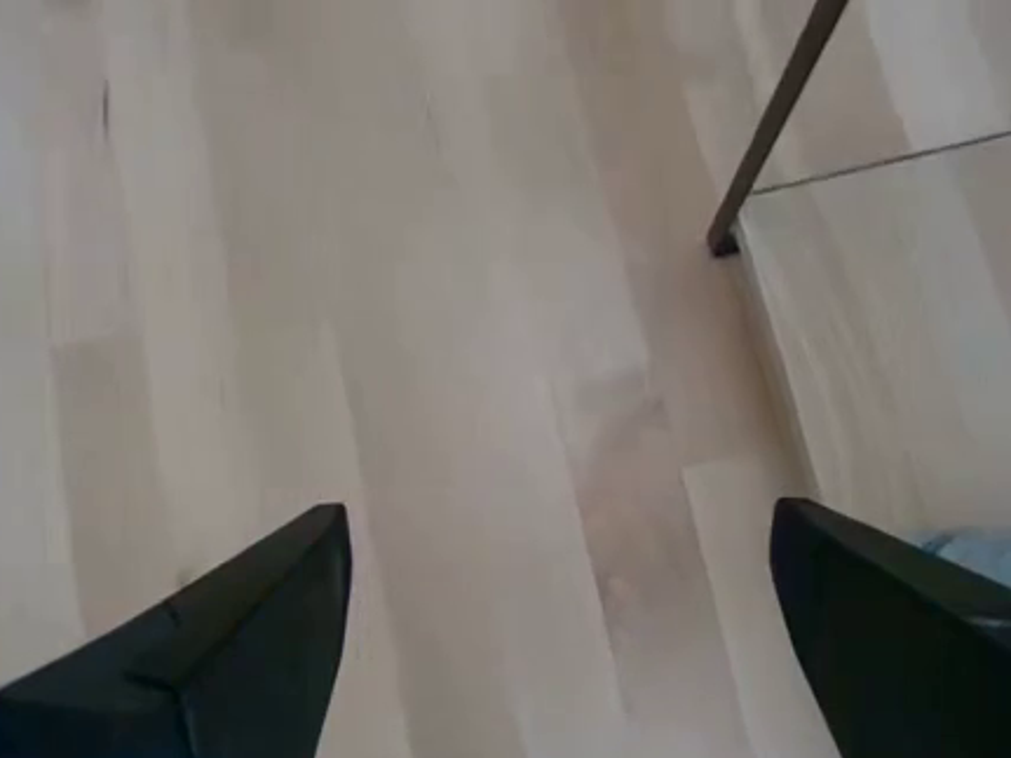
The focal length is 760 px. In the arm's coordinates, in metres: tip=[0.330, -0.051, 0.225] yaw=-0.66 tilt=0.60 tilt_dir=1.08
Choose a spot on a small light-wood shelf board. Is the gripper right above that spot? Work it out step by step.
Small light-wood shelf board: at (998, 278)
Where the gripper would land: (571, 585)
Offset right in the image ≈ 0.168 m
Offset up in the image ≈ 0.116 m
Image right, in the arm's axes = (cos(yaw), sin(yaw)) = (cos(-0.66), sin(-0.66)) = (0.790, -0.613)
Image up, in the arm's axes = (-sin(yaw), cos(yaw)) = (0.613, 0.790)
Move = offset right × image right + offset up × image up = 0.168 × (0.790, -0.613) + 0.116 × (0.613, 0.790) = (0.204, -0.011) m
New position = tip + move = (0.330, -0.051) + (0.204, -0.011) = (0.534, -0.062) m
Distance to move = √(0.204² + (-0.011)²) = 0.204 m
Lined up (within 0.02 m)? 0.204 ≥ 0.02, so no
